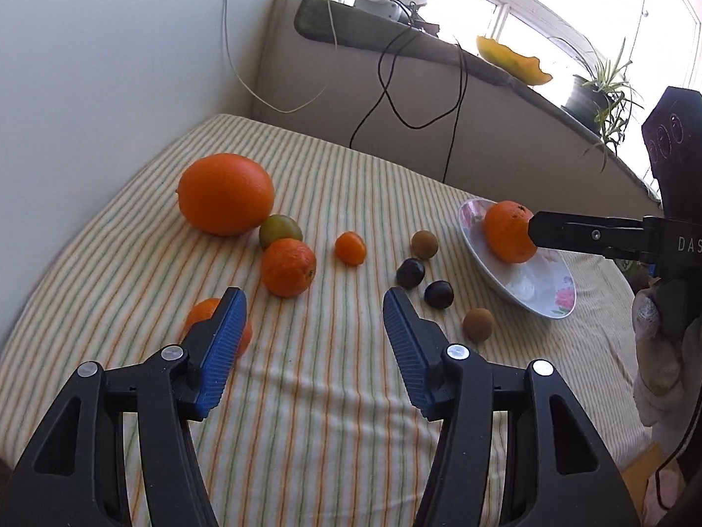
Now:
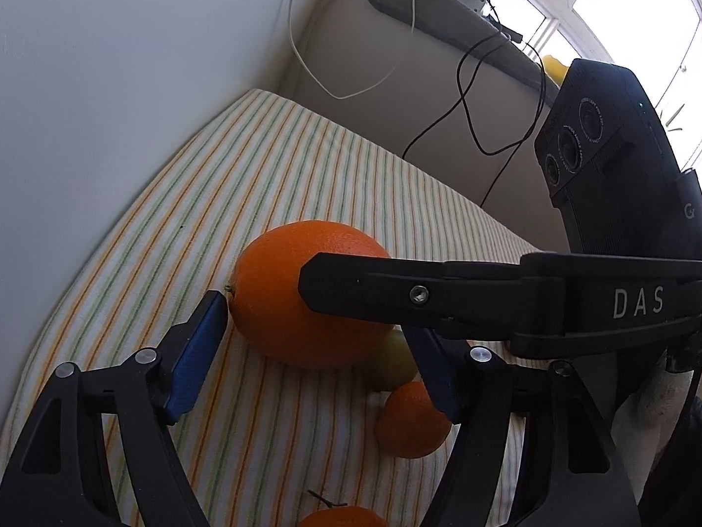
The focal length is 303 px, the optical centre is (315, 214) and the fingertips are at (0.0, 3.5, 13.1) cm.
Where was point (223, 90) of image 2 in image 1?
[191, 118]
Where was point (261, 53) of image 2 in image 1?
[214, 89]
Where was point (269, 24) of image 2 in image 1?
[213, 69]
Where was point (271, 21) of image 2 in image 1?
[215, 66]
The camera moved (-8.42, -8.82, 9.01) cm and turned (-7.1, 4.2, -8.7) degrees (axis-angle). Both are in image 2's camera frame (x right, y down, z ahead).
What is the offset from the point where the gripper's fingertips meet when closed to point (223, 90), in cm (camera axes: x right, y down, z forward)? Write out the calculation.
Same point in image 1: (191, 118)
Lens distortion: too large to triangulate
Estimated depth ≈ 21.2 cm
Right of the camera ≈ -7.1 cm
Down from the camera ≈ -9.6 cm
From the fingertips = (right, down, depth) − fingertips = (-7.1, -9.6, 21.2) − (0.0, 3.5, 13.1) = (-7.1, -13.1, 8.1) cm
Between the fingers? no
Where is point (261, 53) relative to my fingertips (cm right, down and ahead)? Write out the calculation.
Same point in image 1: (214, 89)
Lens distortion: too large to triangulate
Estimated depth ≈ 25.0 cm
Right of the camera ≈ -5.0 cm
Down from the camera ≈ -14.9 cm
From the fingertips = (right, down, depth) − fingertips = (-5.0, -14.9, 25.0) − (0.0, 3.5, 13.1) = (-5.0, -18.4, 11.9) cm
Between the fingers? no
